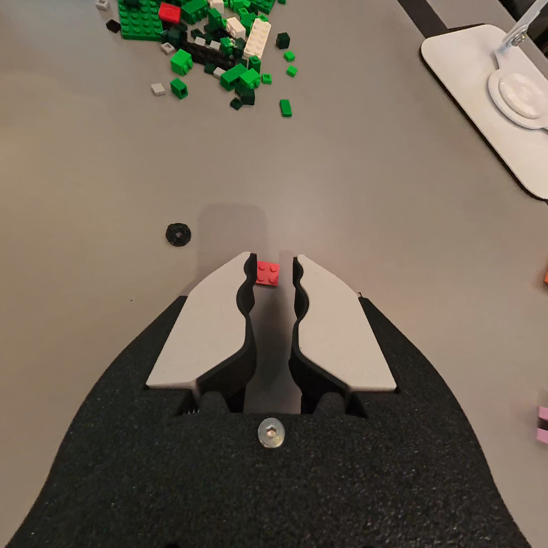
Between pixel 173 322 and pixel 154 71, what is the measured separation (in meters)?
0.217

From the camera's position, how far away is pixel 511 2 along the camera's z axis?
1.550m

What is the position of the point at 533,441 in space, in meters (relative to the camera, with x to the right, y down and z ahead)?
(0.190, 0.122, 0.168)

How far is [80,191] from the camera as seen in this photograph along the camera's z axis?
151 mm

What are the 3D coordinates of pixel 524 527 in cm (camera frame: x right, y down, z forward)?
(16.4, 16.7, 15.1)

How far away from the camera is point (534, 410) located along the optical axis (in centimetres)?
17.5

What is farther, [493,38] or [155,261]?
[493,38]

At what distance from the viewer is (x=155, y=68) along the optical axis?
187 mm

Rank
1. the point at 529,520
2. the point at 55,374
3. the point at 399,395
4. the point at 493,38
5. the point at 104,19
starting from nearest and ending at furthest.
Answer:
the point at 399,395 < the point at 55,374 < the point at 529,520 < the point at 104,19 < the point at 493,38

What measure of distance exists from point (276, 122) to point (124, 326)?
0.642ft

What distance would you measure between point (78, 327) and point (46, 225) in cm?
6.8

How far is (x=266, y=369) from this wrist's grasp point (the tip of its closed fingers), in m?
0.071

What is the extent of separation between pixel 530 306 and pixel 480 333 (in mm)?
63

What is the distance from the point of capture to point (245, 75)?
0.633 ft

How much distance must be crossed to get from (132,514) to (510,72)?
47.4 cm

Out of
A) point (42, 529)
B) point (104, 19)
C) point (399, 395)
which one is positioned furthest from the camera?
point (104, 19)

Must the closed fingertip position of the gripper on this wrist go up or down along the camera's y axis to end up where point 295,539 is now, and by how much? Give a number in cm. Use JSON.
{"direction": "down", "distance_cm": 5.2}

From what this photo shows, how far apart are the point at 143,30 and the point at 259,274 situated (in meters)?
0.226

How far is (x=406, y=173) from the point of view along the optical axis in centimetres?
21.2

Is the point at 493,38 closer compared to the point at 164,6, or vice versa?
the point at 164,6

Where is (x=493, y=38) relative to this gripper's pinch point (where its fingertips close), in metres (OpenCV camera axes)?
(0.280, -0.291, 0.150)

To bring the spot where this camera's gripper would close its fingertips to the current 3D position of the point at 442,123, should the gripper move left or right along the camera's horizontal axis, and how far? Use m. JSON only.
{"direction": "right", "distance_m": 0.176}

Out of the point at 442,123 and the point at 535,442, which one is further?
the point at 442,123

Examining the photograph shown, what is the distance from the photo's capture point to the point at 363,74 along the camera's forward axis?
23.5 centimetres

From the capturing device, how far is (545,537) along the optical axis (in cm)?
15.2

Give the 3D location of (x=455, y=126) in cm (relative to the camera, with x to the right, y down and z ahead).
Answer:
(19.1, -15.5, 24.2)

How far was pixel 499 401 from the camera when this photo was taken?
0.171m
